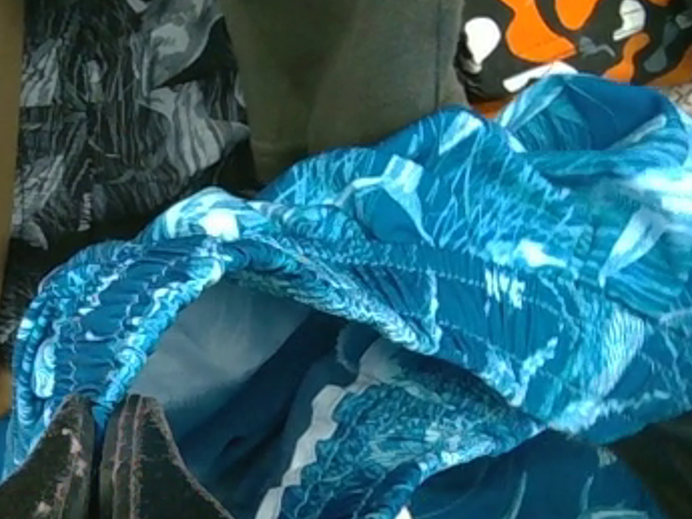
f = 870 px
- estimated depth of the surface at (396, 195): 24.2 cm
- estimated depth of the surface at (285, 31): 29.1 cm
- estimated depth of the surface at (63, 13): 33.0 cm
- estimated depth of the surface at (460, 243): 24.6 cm
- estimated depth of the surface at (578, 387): 25.7 cm
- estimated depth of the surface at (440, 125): 25.7 cm
